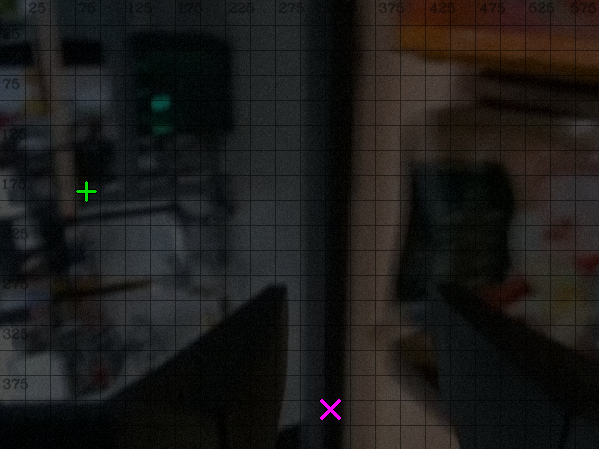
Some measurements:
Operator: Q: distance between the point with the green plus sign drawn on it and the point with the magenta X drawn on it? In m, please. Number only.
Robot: 2.827
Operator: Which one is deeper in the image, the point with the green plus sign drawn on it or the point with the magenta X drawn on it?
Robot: point with the green plus sign drawn on it
